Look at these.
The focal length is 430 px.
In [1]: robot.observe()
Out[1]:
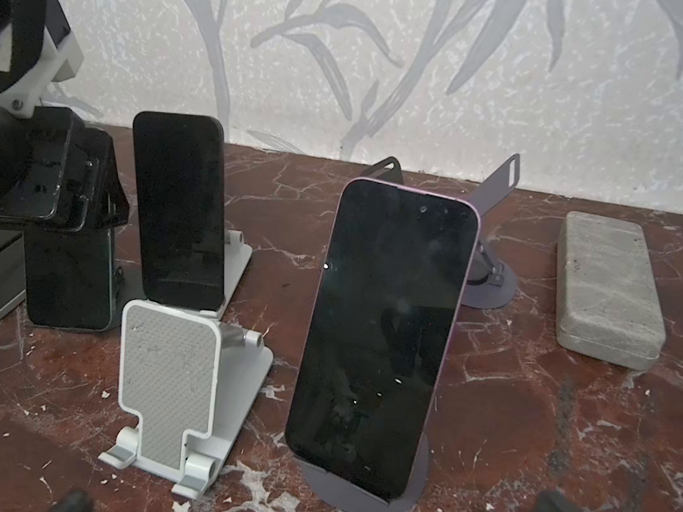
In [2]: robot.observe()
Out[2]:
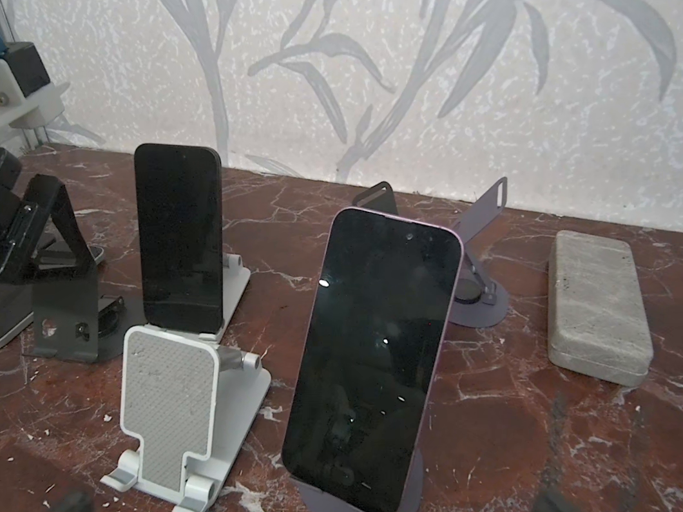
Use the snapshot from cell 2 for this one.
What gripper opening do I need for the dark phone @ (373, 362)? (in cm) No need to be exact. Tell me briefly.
The dark phone @ (373, 362): about 7 cm.

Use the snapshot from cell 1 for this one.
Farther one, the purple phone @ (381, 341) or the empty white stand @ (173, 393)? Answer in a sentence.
The empty white stand is the more distant one.

